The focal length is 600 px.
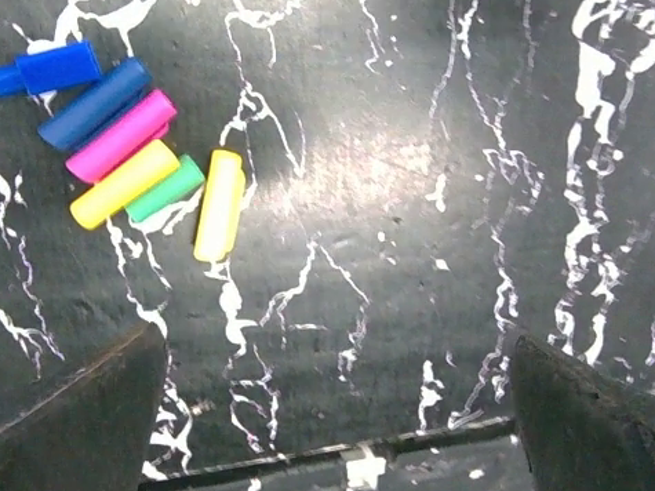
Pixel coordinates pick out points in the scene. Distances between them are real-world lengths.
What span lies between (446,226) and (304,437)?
125mm

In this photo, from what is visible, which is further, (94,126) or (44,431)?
(94,126)

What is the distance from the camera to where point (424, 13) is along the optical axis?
23.2 cm

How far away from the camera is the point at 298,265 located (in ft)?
0.847

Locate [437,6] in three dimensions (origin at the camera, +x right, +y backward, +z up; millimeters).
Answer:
(43, -233, 93)

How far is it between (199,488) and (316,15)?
226 millimetres

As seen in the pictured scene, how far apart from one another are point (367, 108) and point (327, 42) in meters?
0.030

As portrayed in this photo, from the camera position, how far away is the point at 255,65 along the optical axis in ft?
0.736

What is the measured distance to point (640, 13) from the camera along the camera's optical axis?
25.4 centimetres

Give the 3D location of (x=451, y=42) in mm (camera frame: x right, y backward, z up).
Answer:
(50, -239, 81)

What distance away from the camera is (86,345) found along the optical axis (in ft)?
0.811

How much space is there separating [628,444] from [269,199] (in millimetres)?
180

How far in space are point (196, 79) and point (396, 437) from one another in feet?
0.665

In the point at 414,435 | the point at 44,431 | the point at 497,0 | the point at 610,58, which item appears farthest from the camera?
the point at 414,435

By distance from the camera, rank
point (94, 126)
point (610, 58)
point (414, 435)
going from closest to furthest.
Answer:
point (94, 126), point (610, 58), point (414, 435)

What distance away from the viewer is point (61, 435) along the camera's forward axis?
0.096 meters

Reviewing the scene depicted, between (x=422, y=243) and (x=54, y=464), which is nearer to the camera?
(x=54, y=464)

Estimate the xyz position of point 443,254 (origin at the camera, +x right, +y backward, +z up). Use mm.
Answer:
(54, -274, -4)

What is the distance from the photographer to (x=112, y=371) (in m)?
0.117

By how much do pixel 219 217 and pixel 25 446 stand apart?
151 millimetres

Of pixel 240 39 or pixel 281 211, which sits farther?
pixel 281 211

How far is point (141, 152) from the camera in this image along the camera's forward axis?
0.216m

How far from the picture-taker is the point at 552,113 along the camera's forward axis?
262 mm
